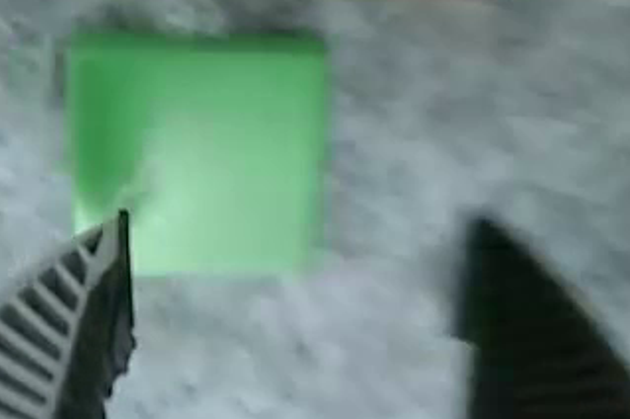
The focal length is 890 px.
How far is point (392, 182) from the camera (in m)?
0.137
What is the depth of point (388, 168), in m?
0.136
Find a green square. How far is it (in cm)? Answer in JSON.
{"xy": [196, 133], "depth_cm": 12.3}
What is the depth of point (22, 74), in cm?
13.0
